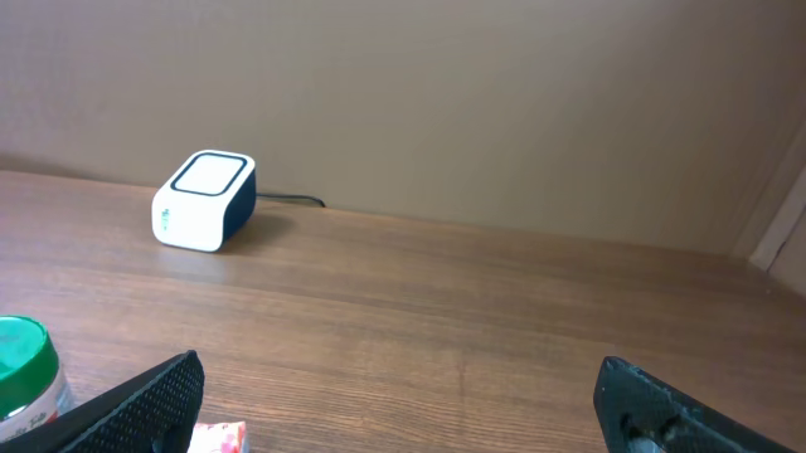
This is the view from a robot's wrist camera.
Straight-line distance, gripper fingertips to the green bottle cap at (29,359)?
Answer:
23 centimeters.
20 centimeters forward along the gripper axis — would that still leave it short of the container at (34,389)? (yes/no)
Answer:
No.
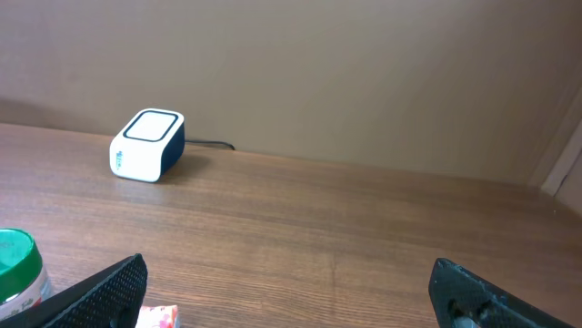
Straight-line distance, gripper fingertips to the green bottle cap at (21,260)?
Answer:
23 centimeters.
10 centimeters forward along the gripper axis — would that still leave it short of the container at (25,282)? (yes/no)
Answer:
No.
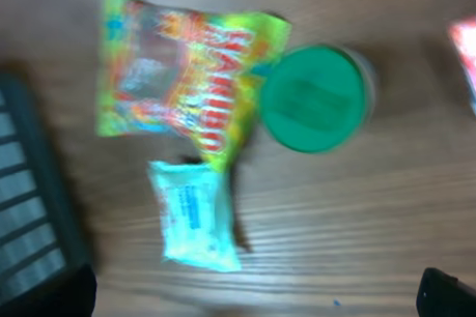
Straight-line distance, gripper fingertips to the green bottle cap at (315,89)?
Answer:
14 centimeters.
50 centimeters forward along the gripper axis — would that still leave it short of the candy bag at (191,188)? (yes/no)
Answer:
No.
